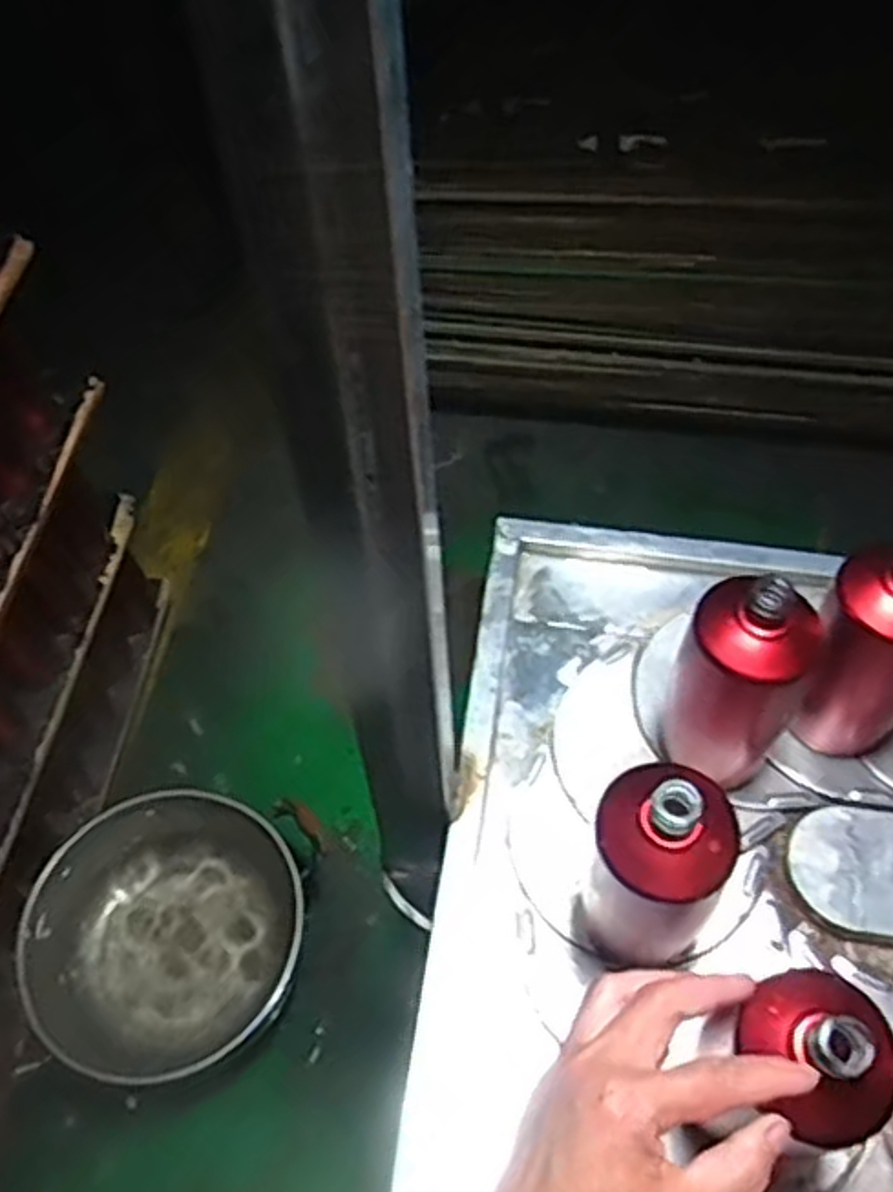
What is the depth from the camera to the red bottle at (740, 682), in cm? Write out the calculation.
Edge pixels: (777, 575), (697, 772)
Real span across the view ≈ 14.3 cm
Span in pixels = √((777 − 697)² + (772 − 575)²) = 213 px
Focal length ≈ 1020 px
Distance = focal length × real span / span in pixels = 1020 × 14.3 / 213 = 68.5 cm
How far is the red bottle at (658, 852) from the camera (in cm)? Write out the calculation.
Edge pixels: (658, 762), (658, 967)
Real span across the view ≈ 12.1 cm
Span in pixels = 967 − 762 = 205 px
Distance = focal length × real span / span in pixels = 1020 × 12.1 / 205 = 60.2 cm
